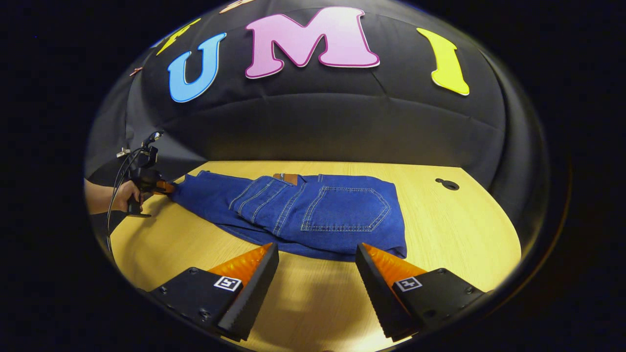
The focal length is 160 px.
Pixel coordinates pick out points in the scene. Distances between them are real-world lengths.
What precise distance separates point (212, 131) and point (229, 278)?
0.59 metres

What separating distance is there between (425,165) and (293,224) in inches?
18.46

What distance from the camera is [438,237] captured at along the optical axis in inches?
7.27

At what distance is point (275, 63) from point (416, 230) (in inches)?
21.11

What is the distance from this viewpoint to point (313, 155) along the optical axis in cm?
49.6

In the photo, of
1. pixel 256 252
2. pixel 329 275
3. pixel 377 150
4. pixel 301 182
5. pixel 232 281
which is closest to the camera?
pixel 232 281

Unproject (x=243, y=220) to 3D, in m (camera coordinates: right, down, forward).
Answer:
(-0.124, 0.082, 0.248)

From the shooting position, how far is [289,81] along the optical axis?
33.5 cm

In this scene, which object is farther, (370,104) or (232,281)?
(370,104)

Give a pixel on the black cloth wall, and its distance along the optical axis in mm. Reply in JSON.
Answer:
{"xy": [313, 127], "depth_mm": 424}

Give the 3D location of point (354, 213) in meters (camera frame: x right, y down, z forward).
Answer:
(0.062, 0.057, 0.225)

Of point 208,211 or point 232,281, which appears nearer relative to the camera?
point 232,281

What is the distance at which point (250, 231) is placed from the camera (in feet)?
0.77

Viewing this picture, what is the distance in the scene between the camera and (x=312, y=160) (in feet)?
1.67

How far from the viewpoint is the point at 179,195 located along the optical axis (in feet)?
1.08

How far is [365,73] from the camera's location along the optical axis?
0.955ft

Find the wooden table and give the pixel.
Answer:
(455,230)

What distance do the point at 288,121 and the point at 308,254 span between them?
389 millimetres

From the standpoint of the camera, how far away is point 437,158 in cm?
39.6
